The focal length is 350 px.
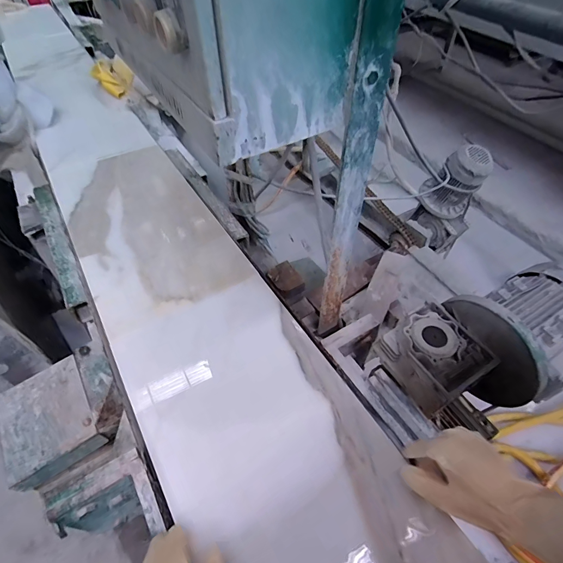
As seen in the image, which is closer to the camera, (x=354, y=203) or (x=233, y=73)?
(x=233, y=73)

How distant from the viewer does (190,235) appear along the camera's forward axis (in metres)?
0.795

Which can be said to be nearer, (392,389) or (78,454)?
(392,389)

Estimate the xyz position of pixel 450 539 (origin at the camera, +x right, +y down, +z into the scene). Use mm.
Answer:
(210, 321, 438)

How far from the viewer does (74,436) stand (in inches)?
35.20

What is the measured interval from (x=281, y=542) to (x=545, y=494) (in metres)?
0.318

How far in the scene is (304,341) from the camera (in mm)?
634

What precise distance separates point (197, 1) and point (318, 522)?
1.867ft

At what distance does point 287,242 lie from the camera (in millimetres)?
1952

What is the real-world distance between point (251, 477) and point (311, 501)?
0.087 m

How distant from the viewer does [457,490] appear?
1.380ft

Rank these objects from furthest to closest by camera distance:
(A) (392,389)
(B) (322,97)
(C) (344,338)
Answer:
(C) (344,338), (A) (392,389), (B) (322,97)

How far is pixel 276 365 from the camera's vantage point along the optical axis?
0.606m

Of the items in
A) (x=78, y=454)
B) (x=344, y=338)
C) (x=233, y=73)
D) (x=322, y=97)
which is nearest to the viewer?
(x=233, y=73)

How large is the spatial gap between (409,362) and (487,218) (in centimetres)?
215.5

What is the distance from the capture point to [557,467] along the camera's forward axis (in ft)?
3.926

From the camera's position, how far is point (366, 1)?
30.2 centimetres

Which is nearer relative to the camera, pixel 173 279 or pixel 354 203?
pixel 354 203

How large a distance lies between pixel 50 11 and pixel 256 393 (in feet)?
7.401

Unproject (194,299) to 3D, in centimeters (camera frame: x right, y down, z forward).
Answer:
(-17.0, 3.5, 68.9)

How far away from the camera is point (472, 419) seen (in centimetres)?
62.5

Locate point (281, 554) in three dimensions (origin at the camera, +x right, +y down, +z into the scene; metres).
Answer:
(0.000, 0.343, 0.446)

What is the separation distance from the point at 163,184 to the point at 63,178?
282 millimetres
